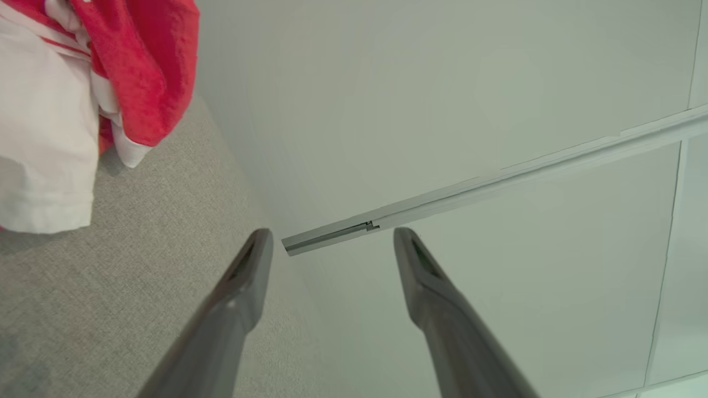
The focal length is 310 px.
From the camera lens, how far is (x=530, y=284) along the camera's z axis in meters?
0.907

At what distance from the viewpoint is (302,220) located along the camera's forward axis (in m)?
0.769

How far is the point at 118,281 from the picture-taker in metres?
0.169

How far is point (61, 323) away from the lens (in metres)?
0.133

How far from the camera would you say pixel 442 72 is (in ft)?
2.105

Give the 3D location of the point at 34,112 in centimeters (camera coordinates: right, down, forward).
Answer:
(-13.8, -3.8, 12.2)

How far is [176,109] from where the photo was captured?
189mm

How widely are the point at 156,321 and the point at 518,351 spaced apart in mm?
1162

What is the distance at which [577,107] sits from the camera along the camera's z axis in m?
0.690

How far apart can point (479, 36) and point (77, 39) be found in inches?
25.48

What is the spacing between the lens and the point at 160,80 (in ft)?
0.587

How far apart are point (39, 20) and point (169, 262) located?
0.155m

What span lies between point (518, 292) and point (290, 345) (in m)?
0.807

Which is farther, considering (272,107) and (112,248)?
(272,107)

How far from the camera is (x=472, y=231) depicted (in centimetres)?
82.2

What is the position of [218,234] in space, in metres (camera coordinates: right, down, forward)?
(-0.131, 0.034, 0.288)

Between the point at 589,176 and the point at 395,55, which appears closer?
the point at 395,55

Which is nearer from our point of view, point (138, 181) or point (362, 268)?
point (138, 181)

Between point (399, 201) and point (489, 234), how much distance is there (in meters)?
0.271

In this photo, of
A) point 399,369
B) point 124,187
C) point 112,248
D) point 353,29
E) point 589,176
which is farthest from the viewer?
point 399,369

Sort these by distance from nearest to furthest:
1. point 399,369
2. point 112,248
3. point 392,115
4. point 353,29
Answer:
point 112,248 < point 353,29 < point 392,115 < point 399,369

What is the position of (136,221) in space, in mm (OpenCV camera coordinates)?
(-147, 15, 197)

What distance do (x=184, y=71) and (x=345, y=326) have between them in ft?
2.973
